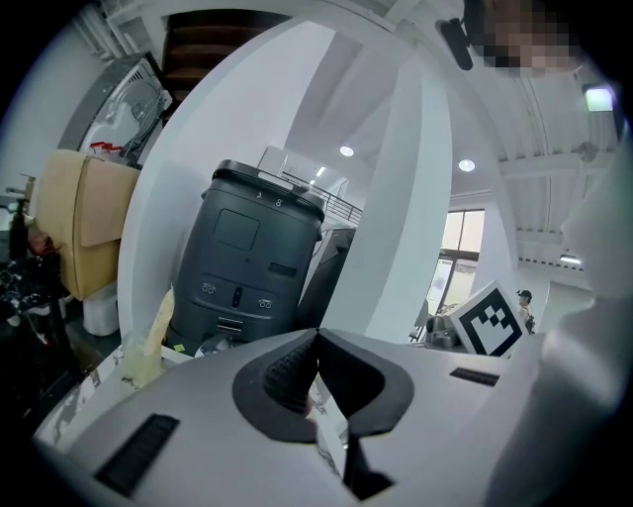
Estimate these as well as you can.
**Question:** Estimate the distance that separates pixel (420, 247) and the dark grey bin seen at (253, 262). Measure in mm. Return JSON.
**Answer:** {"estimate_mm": 564}

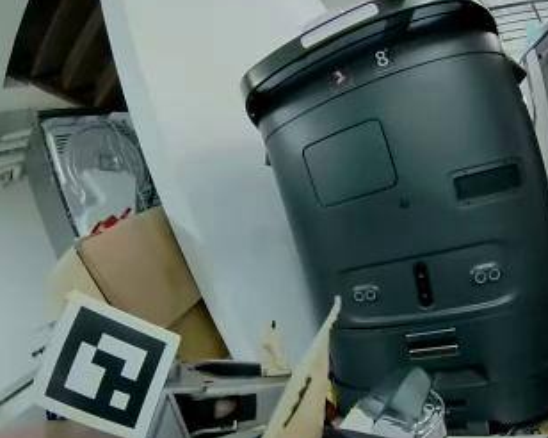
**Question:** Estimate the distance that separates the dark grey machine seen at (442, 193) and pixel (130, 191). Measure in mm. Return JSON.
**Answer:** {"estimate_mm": 1441}

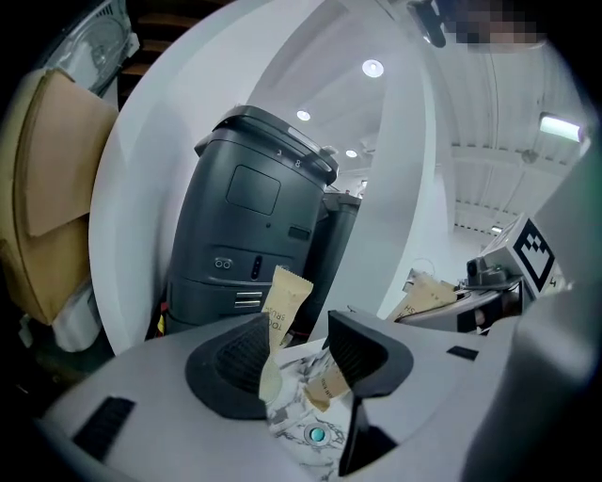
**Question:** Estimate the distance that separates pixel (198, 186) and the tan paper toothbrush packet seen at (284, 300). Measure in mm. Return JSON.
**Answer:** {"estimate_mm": 422}

